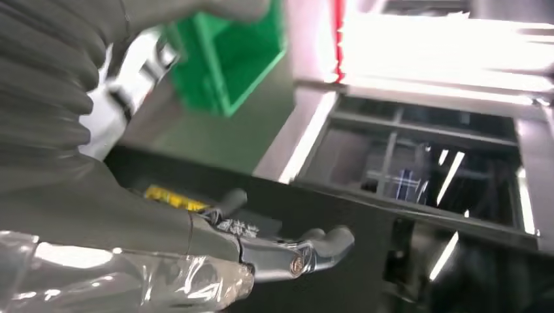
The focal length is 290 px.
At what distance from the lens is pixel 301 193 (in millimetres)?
342

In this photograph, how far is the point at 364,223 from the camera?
302 mm

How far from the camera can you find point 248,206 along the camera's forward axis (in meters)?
0.34

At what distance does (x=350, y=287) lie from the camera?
25.9 cm

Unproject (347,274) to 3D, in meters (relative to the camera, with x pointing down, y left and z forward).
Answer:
(0.110, -0.064, 0.267)

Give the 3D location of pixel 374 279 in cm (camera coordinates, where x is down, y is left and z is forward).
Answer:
(11.2, -8.6, 26.1)

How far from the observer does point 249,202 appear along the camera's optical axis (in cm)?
34.6

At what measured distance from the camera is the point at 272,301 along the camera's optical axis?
26.2cm

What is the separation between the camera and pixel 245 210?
0.34m

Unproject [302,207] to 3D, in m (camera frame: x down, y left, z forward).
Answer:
(0.059, -0.026, 0.328)

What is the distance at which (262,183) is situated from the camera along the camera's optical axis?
0.36 m

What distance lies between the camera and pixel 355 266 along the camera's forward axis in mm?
272
